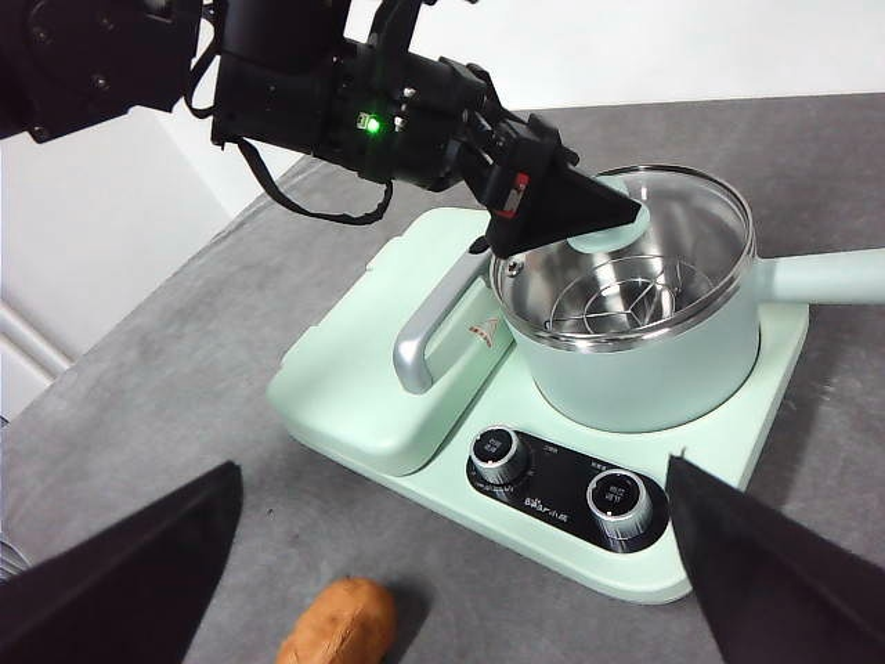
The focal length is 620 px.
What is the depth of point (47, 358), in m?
1.41
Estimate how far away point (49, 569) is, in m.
0.08
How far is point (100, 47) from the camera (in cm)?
26.0
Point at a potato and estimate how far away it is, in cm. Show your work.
Position in the image: (339, 624)
Edges: (297, 620), (396, 620)
Span in the image = 396 − 297 = 99 px
True span ≈ 6.2 cm
Distance = focal length × true span ÷ span in the image = 620 × 6.2 ÷ 99 = 38.8 cm
